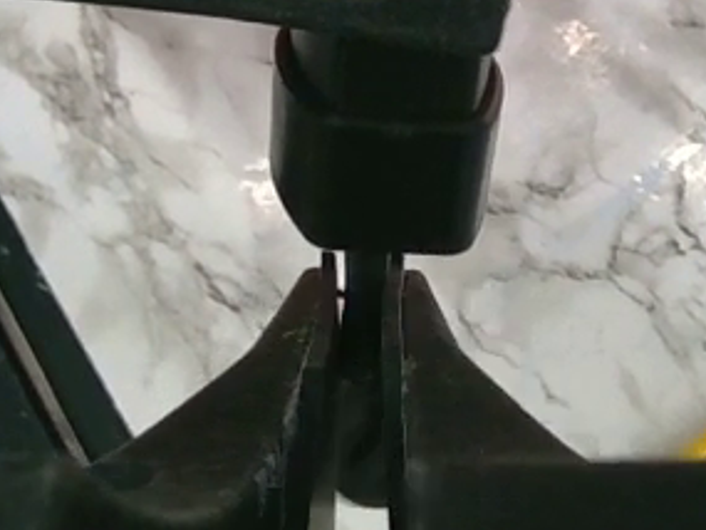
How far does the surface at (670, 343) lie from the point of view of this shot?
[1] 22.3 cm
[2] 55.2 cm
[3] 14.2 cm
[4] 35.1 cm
[4]

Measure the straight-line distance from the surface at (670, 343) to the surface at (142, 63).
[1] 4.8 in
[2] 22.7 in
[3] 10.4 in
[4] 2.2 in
[3]

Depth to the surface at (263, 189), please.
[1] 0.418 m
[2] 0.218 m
[1]

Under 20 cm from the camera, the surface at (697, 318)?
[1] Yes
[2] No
[2]

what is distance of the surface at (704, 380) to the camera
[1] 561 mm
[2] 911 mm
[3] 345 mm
[3]

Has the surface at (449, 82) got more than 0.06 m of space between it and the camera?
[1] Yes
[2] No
[1]

